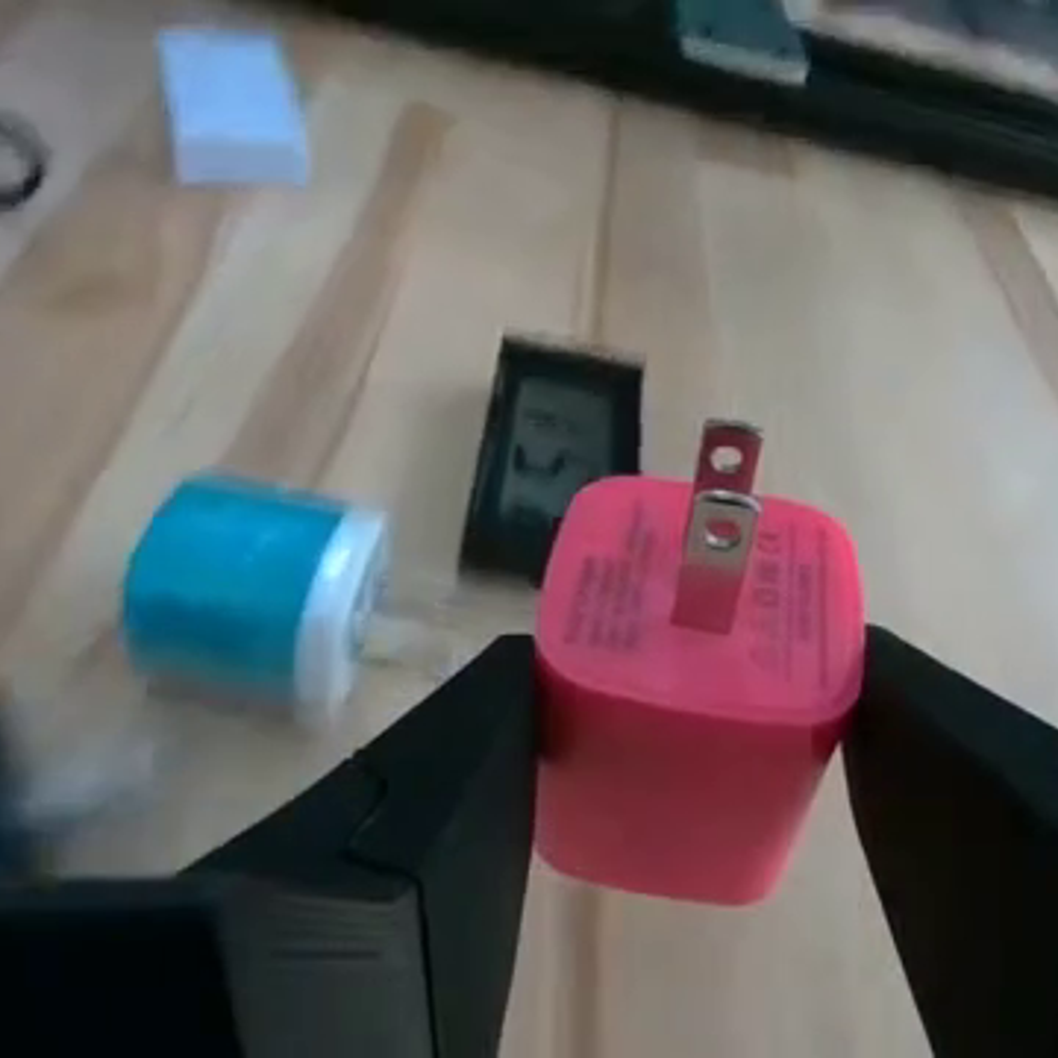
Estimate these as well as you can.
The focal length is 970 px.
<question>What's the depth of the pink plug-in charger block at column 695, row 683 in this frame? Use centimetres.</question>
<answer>Around 9.2 centimetres</answer>
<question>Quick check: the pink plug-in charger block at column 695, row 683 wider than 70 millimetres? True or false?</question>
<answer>False</answer>
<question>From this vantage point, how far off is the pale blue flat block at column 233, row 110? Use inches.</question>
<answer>Around 10.3 inches</answer>
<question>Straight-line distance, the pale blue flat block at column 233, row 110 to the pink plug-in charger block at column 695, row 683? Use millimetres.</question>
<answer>Around 240 millimetres</answer>
